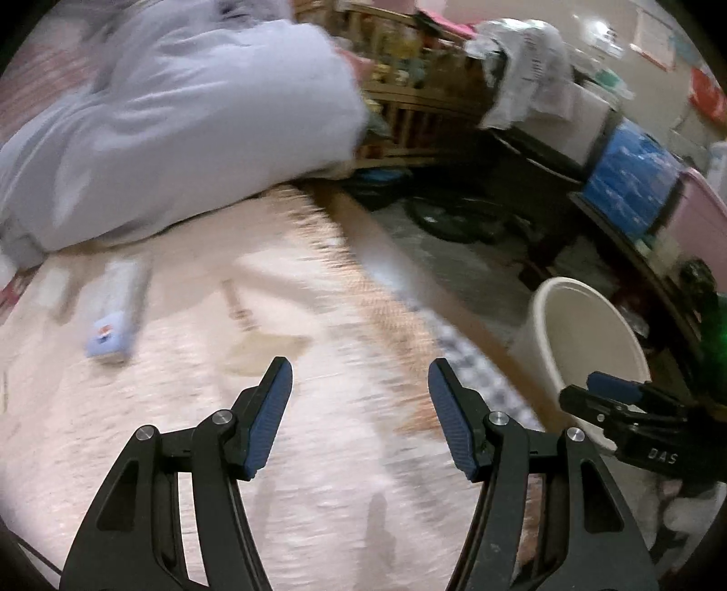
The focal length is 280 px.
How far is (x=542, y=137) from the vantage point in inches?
32.67

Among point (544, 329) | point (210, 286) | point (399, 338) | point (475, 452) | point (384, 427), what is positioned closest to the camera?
point (475, 452)

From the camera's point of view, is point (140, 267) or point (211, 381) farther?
point (140, 267)

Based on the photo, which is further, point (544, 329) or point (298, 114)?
point (544, 329)

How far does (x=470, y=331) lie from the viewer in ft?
0.804

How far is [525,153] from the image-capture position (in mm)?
825

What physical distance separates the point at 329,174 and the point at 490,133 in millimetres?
967

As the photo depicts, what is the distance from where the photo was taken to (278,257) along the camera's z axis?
24.3cm

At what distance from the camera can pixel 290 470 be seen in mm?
147

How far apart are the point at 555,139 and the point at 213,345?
1.285 meters

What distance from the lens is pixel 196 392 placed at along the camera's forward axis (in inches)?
6.95

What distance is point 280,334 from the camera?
8.28 inches

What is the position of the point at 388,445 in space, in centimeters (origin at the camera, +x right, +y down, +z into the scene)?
(1.9, 9.8, 16.4)

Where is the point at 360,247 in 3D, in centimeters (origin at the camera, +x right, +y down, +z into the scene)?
(0.1, -5.2, 29.6)

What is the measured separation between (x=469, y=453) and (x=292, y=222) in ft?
0.838

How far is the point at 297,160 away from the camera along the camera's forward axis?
0.865 feet

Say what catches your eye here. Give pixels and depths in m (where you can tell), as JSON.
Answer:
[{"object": "pink bed cover", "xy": [181, 408], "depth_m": 0.167}, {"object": "pale blue quilt", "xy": [172, 122], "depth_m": 0.160}, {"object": "small light-blue packet", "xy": [112, 336]}, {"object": "flat clear wrapper", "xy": [263, 350]}]

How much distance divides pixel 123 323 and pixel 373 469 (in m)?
0.241
